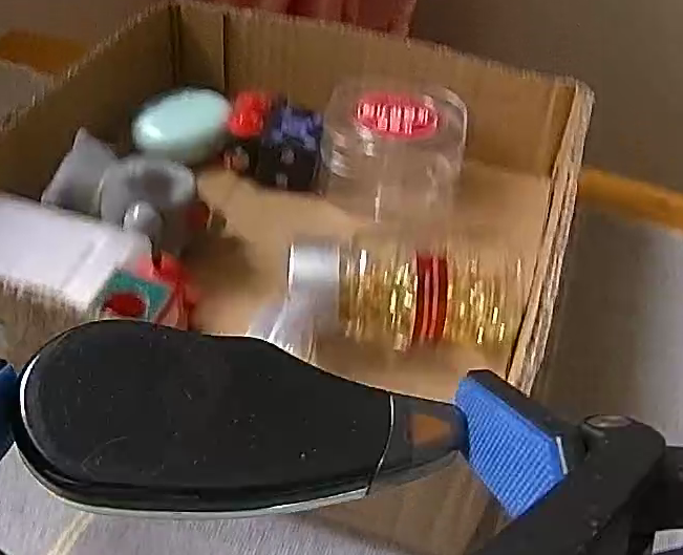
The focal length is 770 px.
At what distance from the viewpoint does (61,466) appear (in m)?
0.116

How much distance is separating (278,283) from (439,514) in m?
0.144

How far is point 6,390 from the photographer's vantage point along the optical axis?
0.122 m

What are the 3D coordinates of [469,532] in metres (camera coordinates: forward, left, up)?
(0.256, -0.045, -0.087)

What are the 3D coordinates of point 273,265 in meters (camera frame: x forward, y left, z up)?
(0.365, 0.032, 0.005)

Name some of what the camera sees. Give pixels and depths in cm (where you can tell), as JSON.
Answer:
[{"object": "cardboard box", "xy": [554, 147]}, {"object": "flat black oval case", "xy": [203, 420], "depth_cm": 12.7}, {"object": "white block", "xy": [45, 247], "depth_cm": 29.9}]

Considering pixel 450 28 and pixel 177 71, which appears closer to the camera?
pixel 177 71

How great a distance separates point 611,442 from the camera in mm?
95

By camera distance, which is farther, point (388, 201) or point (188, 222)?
point (388, 201)

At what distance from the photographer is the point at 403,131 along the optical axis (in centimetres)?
38.4

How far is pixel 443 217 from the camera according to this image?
1.318 feet

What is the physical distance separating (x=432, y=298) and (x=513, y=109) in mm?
165

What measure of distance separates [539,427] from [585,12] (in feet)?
3.423

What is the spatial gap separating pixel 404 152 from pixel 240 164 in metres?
0.086

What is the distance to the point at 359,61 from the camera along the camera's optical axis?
428 millimetres

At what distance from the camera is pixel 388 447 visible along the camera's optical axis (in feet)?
0.424

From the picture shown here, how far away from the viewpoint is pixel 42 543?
26.6cm

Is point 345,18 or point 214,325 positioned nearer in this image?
point 214,325
